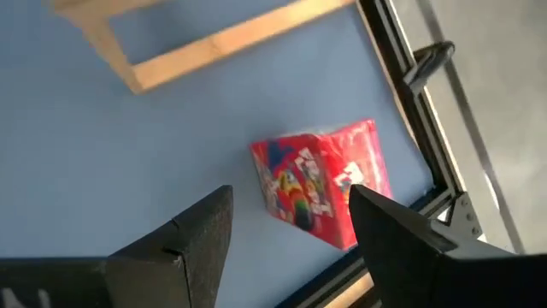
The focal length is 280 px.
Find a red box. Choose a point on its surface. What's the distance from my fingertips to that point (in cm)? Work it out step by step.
Where the fingertips would meet: pixel (298, 197), depth ≈ 10.9 cm
Red box: pixel (310, 163), depth ≈ 17.0 cm
Ahead = object depth − fingertip depth = 17.0 − 10.9 = 6.1 cm
Right of the fingertips ≈ 1.3 cm
Down from the fingertips ≈ -1.0 cm
Straight-line distance = √(ahead² + right² + down²) = √(6.1² + 1.3² + (-1.0)²) = 6.3 cm
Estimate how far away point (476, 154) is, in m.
1.463
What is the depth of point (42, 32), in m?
0.217
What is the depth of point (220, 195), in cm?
9.5
